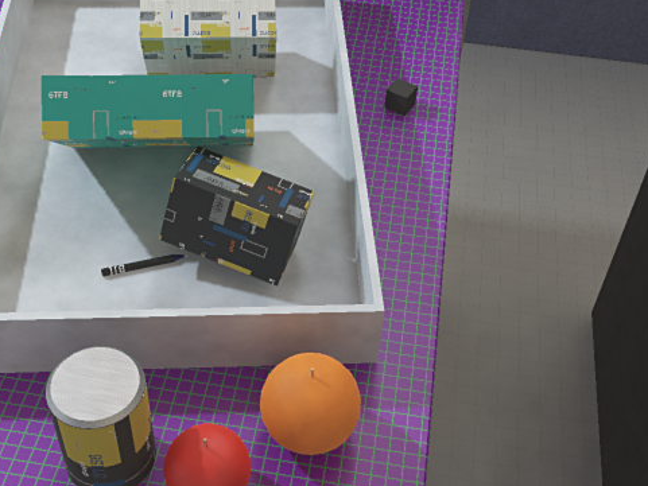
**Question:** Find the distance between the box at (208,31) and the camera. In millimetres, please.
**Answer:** 1064 millimetres from the camera.

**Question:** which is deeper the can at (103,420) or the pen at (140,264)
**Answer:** The pen sits farther back.

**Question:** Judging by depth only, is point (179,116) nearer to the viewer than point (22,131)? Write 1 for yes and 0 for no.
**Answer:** 1

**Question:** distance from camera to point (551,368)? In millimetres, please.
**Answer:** Its depth is about 1684 millimetres.

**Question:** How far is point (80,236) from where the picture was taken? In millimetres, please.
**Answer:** Roughly 964 millimetres from the viewpoint.

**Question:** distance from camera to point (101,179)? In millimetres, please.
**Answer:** Roughly 1021 millimetres from the viewpoint.

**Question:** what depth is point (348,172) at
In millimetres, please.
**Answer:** Depth: 1017 millimetres.

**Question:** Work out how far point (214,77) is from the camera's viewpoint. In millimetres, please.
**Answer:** It's roughly 904 millimetres from the lens.

